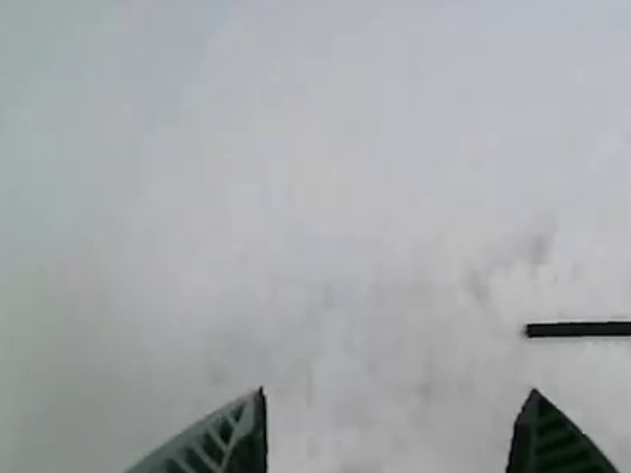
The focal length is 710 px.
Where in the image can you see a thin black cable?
(589,328)

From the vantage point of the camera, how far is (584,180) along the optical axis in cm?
28.3

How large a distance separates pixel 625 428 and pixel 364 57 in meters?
0.200

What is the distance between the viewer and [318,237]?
30.3cm

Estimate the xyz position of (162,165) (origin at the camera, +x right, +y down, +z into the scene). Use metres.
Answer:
(-0.074, -0.034, 0.344)

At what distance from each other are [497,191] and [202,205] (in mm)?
131

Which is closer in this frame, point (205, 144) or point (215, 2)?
point (205, 144)

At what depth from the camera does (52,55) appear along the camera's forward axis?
40.1 centimetres

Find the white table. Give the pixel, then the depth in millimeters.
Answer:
(121, 143), 358 millimeters

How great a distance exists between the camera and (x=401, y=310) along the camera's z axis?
277mm

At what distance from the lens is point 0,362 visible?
0.315m

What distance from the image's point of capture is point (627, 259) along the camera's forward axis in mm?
263

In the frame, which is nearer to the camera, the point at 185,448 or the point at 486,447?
the point at 185,448

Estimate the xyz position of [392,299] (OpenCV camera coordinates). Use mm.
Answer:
(31, 25, 280)

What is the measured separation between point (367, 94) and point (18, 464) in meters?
0.222

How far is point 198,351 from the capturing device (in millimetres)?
292

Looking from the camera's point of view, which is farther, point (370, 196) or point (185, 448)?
point (370, 196)

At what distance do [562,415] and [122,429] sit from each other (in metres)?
0.212

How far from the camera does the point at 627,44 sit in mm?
307
